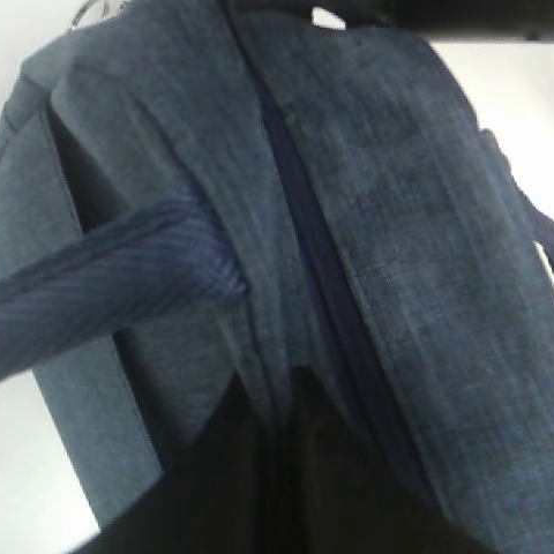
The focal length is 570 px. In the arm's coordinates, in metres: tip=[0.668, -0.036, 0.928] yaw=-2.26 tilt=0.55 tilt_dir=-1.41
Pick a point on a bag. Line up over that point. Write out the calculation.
Bag: at (383, 225)
Where the gripper would land: (146, 336)
Offset right in the picture ≈ 0.013 m
Offset up in the picture ≈ 0.038 m
Picture right, in the arm's axes = (cos(yaw), sin(yaw)) = (cos(-2.26), sin(-2.26)) = (-0.636, -0.772)
Picture up, in the arm's axes = (-sin(yaw), cos(yaw)) = (0.772, -0.636)
Move = offset right × picture right + offset up × picture up = 0.013 × (-0.636, -0.772) + 0.038 × (0.772, -0.636) = (0.021, -0.034) m
Target = tip + move = (0.668, -0.036) + (0.021, -0.034) = (0.689, -0.070) m
Length of the move = √(0.021² + (-0.034)²) = 0.040 m
Lined up before the move (within 0.02 m)? 0.040 ≥ 0.02, so no
